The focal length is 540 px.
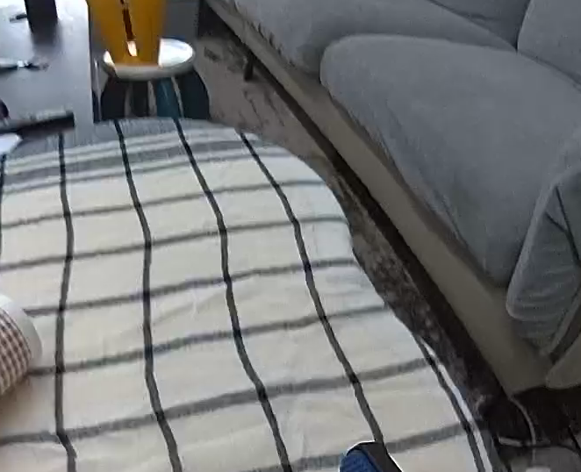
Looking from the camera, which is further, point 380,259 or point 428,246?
point 380,259

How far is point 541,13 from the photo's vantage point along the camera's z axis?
1.221 metres

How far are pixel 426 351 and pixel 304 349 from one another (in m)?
0.085

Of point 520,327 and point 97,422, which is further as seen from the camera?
point 520,327

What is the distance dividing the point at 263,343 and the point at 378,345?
0.252 feet

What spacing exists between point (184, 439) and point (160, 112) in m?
1.269

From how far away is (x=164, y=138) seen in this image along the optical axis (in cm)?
53.3

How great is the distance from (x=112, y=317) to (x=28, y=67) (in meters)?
0.821

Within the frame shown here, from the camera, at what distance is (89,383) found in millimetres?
302

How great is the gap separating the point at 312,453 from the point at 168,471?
0.264 ft

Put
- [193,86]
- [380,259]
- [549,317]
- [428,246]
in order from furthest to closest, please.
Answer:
[193,86] > [380,259] > [428,246] > [549,317]

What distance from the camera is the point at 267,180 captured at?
0.485 m

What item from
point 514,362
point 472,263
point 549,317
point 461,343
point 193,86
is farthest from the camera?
point 193,86

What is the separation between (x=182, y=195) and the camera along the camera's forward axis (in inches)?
18.11

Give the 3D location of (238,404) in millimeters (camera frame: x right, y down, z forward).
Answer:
(-28, 98, 303)

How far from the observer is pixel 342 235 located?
0.437 m

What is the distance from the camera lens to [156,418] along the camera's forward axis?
0.289 meters

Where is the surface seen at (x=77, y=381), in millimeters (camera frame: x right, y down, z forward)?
(-128, 89, 302)

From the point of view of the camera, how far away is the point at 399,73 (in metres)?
0.970

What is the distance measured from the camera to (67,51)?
1.030m

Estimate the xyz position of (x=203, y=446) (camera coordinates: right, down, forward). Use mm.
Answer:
(-45, 115, 279)

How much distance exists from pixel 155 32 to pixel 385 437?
1.246 m
